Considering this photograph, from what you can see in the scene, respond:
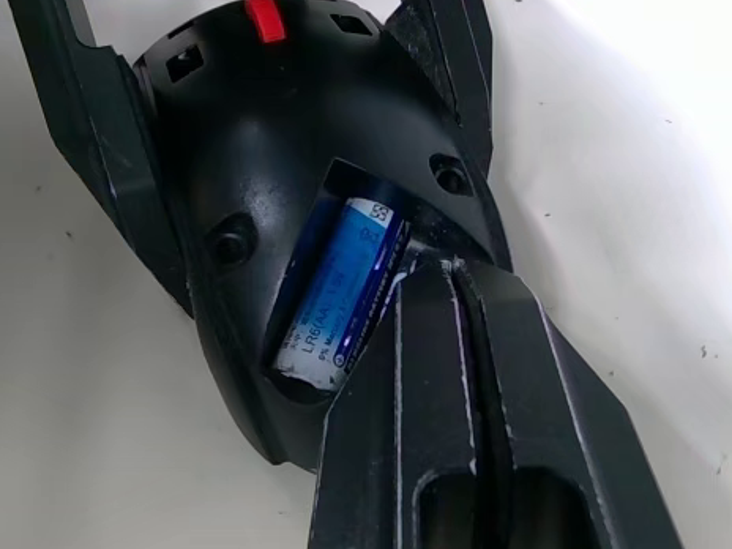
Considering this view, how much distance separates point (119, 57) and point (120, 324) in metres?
0.050

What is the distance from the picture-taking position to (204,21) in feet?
0.421

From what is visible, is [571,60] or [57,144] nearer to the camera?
[57,144]

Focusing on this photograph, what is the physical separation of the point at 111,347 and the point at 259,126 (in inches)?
1.99

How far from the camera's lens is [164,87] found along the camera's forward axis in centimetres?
12.4

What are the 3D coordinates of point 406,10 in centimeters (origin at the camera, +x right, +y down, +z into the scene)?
(0.8, -5.7, 12.9)

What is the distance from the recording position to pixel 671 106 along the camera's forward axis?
6.17 inches

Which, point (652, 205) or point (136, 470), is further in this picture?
point (652, 205)

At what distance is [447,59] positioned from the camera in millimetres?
123

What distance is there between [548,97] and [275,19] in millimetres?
72

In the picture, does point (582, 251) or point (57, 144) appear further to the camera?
point (582, 251)

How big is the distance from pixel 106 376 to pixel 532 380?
3.31 inches

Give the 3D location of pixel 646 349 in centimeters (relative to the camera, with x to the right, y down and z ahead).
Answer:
(5.8, 1.6, 12.7)

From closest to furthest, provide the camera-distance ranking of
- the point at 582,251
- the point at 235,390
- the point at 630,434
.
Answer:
the point at 630,434 → the point at 235,390 → the point at 582,251

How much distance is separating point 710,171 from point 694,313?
41mm

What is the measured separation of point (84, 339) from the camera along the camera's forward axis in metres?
0.119

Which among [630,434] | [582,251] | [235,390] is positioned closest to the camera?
[630,434]

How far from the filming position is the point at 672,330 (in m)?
0.129

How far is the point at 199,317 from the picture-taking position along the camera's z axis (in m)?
0.110

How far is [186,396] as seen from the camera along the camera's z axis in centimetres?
11.6

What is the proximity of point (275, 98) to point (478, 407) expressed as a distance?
74 millimetres

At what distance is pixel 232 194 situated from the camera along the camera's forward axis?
0.355 ft

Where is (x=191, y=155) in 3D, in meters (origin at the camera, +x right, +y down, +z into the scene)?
(-0.033, -0.022, 0.114)
